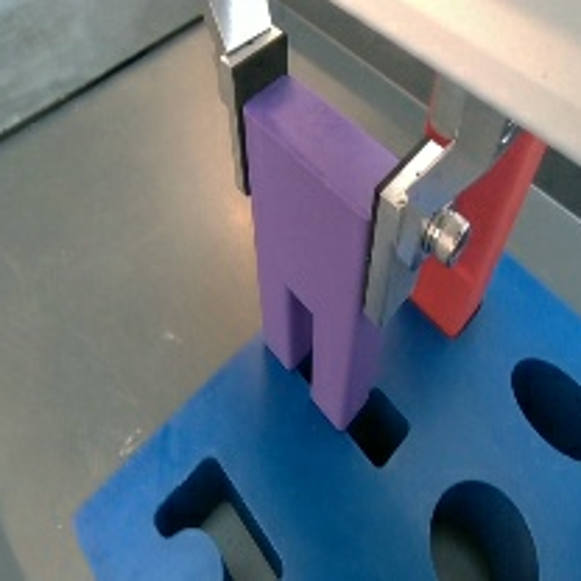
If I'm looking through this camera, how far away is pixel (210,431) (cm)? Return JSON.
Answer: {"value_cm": 19.6}
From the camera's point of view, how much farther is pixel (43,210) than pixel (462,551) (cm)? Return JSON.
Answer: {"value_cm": 11.5}
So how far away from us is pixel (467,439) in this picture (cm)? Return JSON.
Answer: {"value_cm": 19.1}
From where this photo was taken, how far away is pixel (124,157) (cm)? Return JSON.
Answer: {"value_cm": 35.5}
